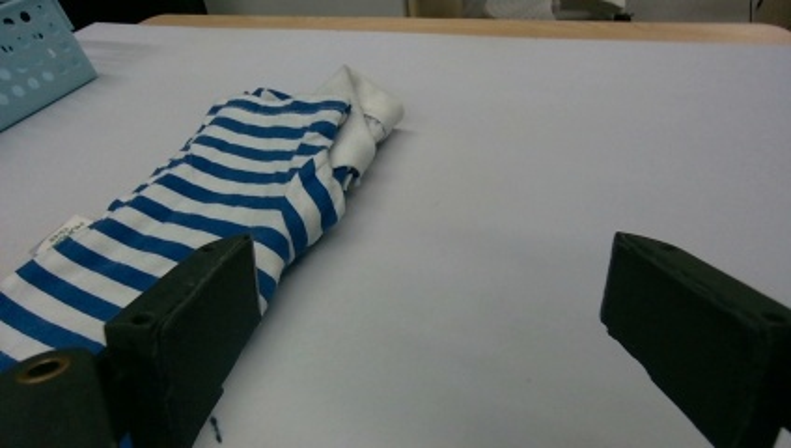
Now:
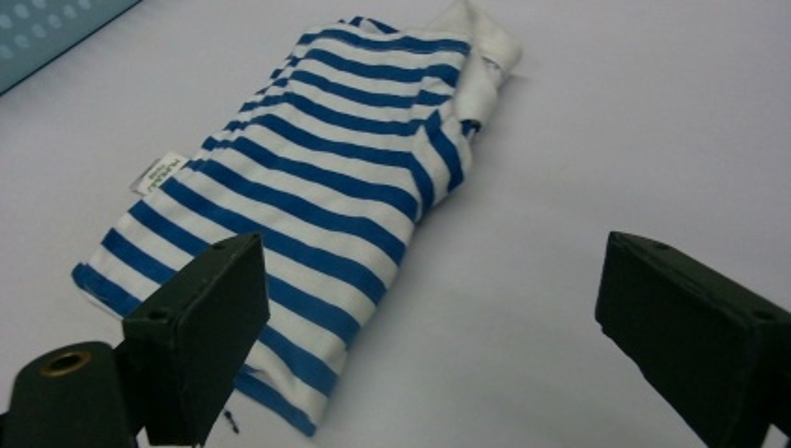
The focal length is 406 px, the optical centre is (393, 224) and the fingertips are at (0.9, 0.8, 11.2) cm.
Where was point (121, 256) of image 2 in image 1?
[1, 316]
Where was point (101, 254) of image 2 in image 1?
out of view
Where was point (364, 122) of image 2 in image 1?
[253, 175]
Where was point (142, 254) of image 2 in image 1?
[25, 312]
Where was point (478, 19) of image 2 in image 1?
[360, 83]
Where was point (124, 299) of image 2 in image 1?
out of view
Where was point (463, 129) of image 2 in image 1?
[336, 174]
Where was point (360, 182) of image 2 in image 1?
[240, 226]
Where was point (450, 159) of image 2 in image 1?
[320, 200]
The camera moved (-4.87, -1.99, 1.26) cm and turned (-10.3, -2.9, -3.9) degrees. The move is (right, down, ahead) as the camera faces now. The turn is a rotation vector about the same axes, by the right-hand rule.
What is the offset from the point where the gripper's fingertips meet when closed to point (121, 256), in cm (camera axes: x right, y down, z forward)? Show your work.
Same point in image 1: (1, 316)
Lens distortion: small
Corrected for the turn = (1, 316) rotated by (10.3, 2.9, 3.9) degrees = (43, 215)
Shift in x = 43 − 121 = -78 px
Pixels from centre = 43 − 393 = -350 px
Depth = (focal length × move right − pixels from centre × move ahead) ÷ shift = (406 × (-4.87) − (-350) × 1.26) ÷ (-78) = (-1977.22 − (-441)) ÷ (-78) = -1536.22 ÷ (-78) = 19.7 cm
Right of the camera ≈ -13.4 cm
Down from the camera ≈ 1.6 cm
From the fingertips = (right, down, depth) − fingertips = (-13.4, 1.6, 19.7) − (0.9, 0.8, 11.2) = (-14.3, 0.8, 8.5) cm
Would closing now pinch that exact spot? no
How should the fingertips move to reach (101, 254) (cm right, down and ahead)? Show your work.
Same point in image 1: out of view, so can't triangulate
Depth by eye ≈ 19.1 cm
Right of the camera ≈ -13.9 cm
Down from the camera ≈ 1.4 cm
From the fingertips = (right, down, depth) − fingertips = (-13.9, 1.4, 19.1) − (0.9, 0.8, 11.2) = (-14.8, 0.6, 7.9) cm
Would closing now pinch that exact spot? no
